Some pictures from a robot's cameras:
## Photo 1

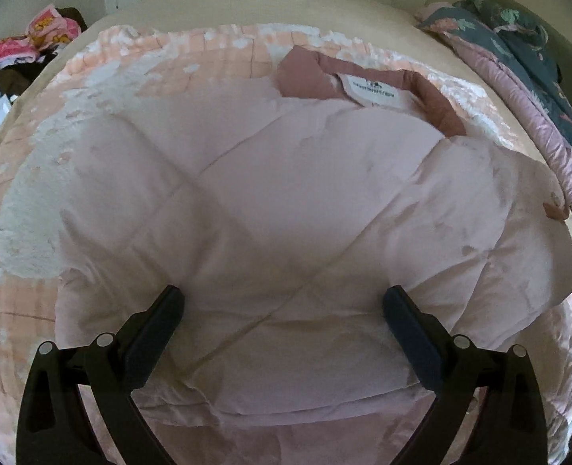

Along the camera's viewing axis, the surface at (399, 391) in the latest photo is 3 inches out.
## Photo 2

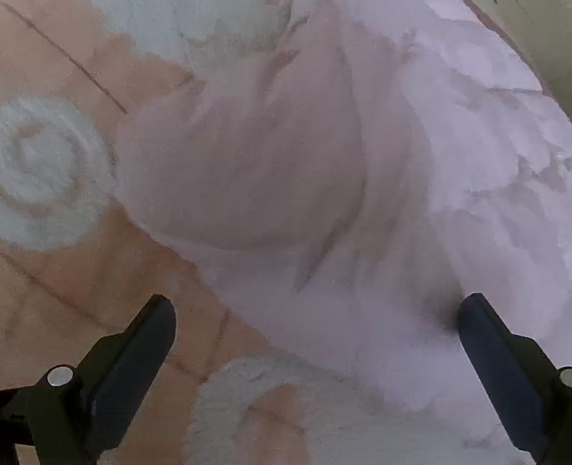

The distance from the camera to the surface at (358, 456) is 6 inches.
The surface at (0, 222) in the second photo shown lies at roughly 4 inches from the camera.
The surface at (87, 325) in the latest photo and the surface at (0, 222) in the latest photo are 2 inches apart.
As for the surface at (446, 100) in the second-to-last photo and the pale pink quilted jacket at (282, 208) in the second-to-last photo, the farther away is the surface at (446, 100) in the second-to-last photo.
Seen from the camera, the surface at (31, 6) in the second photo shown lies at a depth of 5 inches.
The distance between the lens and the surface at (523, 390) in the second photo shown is 3 inches.
